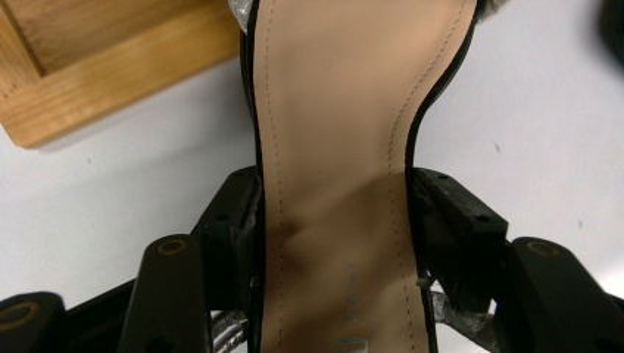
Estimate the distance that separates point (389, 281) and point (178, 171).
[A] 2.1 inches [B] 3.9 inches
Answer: B
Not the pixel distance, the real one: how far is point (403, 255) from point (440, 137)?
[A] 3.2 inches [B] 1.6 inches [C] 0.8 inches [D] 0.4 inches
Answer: A
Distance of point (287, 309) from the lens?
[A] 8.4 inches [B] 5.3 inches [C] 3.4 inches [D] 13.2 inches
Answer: C
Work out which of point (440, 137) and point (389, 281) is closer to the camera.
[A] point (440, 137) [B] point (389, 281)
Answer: B
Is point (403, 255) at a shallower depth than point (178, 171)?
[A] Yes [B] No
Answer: A
